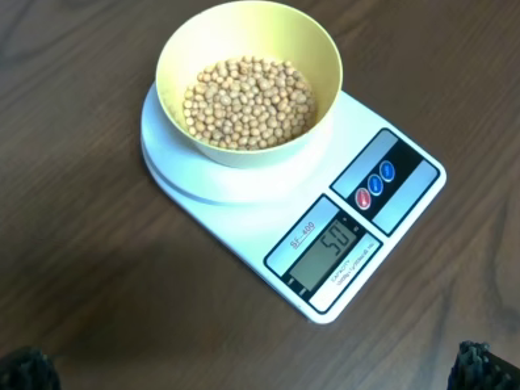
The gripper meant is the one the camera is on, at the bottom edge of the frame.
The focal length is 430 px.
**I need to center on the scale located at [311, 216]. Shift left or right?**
right

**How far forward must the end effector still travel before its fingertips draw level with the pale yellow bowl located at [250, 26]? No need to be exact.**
~26 cm

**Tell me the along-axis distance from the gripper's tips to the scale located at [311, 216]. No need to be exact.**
~20 cm

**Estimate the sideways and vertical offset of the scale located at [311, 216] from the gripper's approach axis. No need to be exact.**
right 4 cm; down 6 cm

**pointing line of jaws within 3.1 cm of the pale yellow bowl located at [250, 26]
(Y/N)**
N

